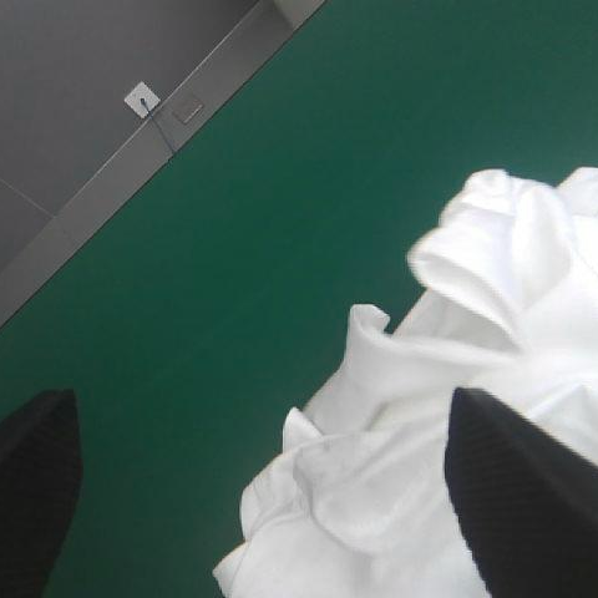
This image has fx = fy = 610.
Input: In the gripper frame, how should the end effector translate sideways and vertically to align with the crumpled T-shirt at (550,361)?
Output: 119 mm right, 50 mm down
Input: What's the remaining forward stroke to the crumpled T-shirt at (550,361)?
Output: 119 mm
